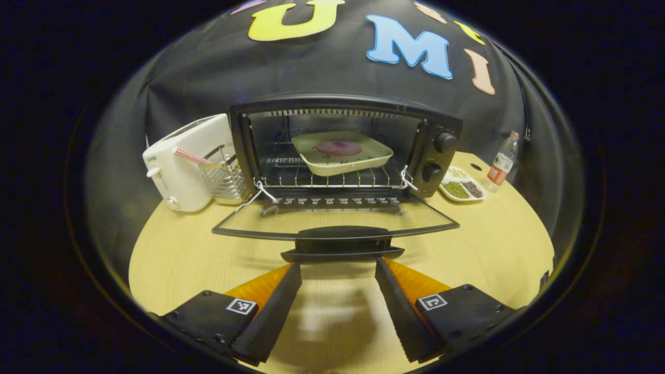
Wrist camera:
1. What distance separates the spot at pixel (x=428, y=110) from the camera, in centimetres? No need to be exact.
17 centimetres
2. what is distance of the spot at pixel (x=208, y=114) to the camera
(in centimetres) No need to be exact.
41 centimetres
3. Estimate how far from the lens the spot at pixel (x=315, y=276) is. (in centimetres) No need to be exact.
18 centimetres
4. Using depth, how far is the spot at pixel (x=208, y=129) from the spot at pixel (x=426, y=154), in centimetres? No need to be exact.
41 centimetres
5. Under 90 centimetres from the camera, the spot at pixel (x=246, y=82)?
yes
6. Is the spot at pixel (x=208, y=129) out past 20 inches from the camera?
no
